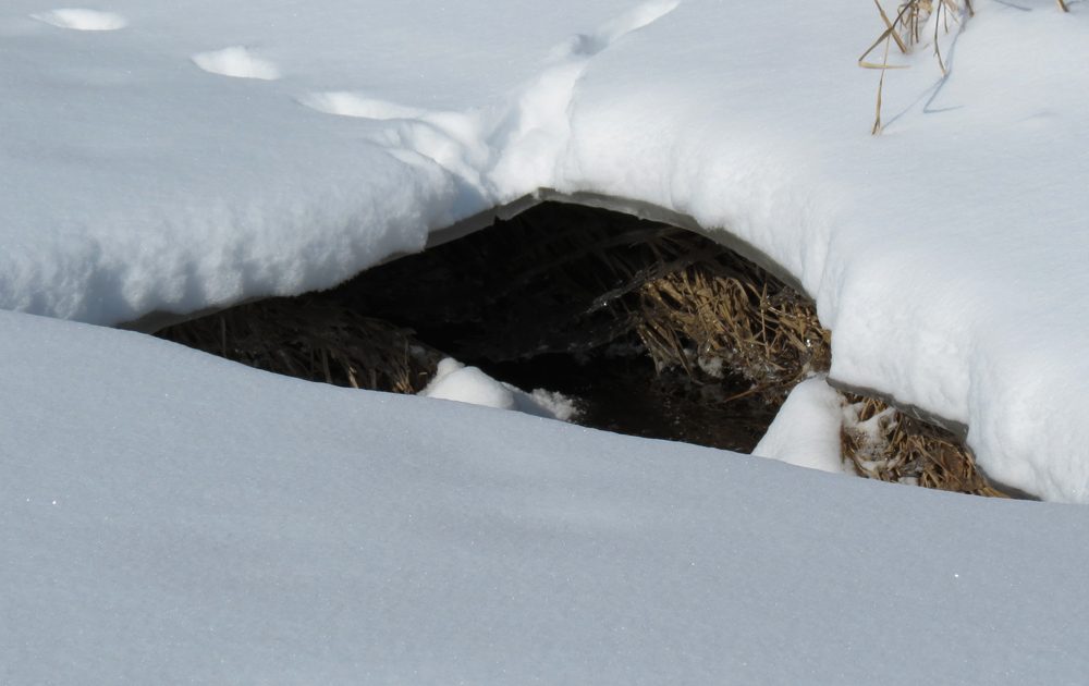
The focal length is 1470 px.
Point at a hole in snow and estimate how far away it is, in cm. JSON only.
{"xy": [584, 340], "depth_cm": 234.6}
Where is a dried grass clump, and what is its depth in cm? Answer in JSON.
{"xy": [313, 343], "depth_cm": 198.6}
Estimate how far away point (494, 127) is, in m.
1.853
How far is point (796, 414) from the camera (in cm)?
179.7
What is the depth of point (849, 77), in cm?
179.6
